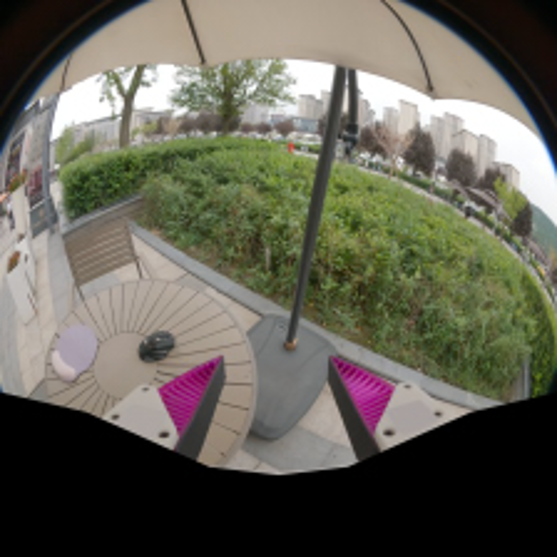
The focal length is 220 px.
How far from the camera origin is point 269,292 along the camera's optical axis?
1.917m

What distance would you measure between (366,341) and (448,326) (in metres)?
0.752

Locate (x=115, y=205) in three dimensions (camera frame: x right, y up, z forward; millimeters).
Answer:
(-2500, 1111, 2476)

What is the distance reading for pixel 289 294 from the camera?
1890 mm

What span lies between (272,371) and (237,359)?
0.687 meters

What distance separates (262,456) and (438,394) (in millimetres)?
1456

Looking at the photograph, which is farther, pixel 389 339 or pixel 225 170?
pixel 225 170

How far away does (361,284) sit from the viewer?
162.7 centimetres

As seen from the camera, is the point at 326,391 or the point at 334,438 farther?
the point at 326,391

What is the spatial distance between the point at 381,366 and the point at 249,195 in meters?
1.981

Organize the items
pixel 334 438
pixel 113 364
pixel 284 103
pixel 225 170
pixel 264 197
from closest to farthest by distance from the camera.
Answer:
pixel 113 364
pixel 334 438
pixel 264 197
pixel 225 170
pixel 284 103

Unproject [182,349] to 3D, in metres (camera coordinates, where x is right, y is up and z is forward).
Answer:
(-0.289, -0.216, 0.585)

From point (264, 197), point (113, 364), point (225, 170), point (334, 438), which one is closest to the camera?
point (113, 364)

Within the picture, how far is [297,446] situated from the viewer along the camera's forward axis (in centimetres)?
94.9

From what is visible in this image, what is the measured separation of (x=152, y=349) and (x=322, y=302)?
1.400 m

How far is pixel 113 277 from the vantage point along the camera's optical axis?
1.802 meters

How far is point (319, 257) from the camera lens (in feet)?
5.518

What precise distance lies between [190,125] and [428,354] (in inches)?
283.26

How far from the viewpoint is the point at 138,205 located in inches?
105.42

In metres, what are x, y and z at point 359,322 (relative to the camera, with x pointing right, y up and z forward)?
(0.658, -0.362, 1.673)

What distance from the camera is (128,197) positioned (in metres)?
2.738

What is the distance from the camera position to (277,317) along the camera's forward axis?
1570 mm
